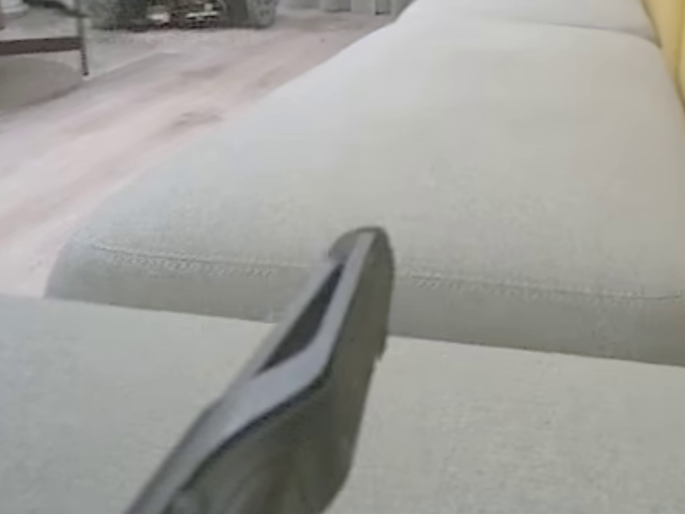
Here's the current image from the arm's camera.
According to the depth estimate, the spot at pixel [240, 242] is 28 inches from the camera.
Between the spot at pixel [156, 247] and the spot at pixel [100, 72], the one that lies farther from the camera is the spot at pixel [100, 72].
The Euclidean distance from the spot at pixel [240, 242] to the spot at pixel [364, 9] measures 131 inches.
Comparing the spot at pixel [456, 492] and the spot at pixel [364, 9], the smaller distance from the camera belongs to the spot at pixel [456, 492].
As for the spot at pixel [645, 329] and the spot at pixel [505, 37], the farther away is the spot at pixel [505, 37].
